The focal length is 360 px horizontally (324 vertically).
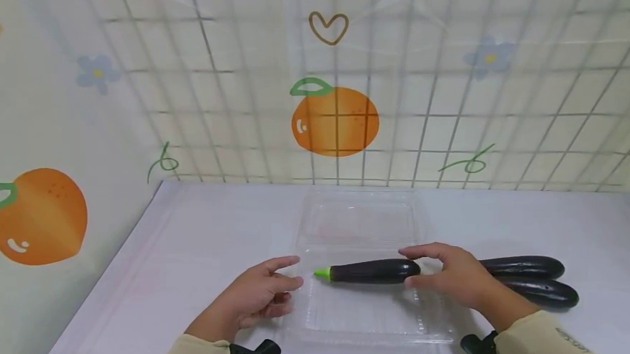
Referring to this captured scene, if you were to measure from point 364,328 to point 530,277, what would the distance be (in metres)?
0.27

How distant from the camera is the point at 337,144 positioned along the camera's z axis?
68.5 centimetres

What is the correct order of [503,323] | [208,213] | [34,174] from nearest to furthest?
[503,323] < [34,174] < [208,213]

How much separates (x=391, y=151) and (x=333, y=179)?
147mm

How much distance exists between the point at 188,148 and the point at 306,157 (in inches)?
9.62

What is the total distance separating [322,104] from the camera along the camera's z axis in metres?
0.62

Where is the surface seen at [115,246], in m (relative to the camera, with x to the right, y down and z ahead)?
(-0.376, 0.146, 0.671)

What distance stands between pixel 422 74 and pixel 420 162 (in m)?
0.20

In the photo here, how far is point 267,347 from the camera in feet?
1.34

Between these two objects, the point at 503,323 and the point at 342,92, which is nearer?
the point at 503,323

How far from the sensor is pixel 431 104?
0.59m

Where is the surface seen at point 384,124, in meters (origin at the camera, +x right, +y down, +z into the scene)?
(0.122, -0.103, 0.638)

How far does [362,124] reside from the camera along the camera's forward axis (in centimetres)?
64.4

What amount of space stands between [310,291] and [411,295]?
156 millimetres

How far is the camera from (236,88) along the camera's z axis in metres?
0.63

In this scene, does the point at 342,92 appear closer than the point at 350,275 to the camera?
No

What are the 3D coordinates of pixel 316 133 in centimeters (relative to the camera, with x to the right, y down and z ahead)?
(0.3, -8.9, 67.2)

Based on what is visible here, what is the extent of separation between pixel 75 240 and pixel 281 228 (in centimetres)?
33.1

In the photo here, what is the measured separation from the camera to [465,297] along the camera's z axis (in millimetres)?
423

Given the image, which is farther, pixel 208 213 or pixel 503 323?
pixel 208 213

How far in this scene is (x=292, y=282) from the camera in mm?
479

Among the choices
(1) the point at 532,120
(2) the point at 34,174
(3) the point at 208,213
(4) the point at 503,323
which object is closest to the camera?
(4) the point at 503,323

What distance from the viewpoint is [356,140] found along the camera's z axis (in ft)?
2.21
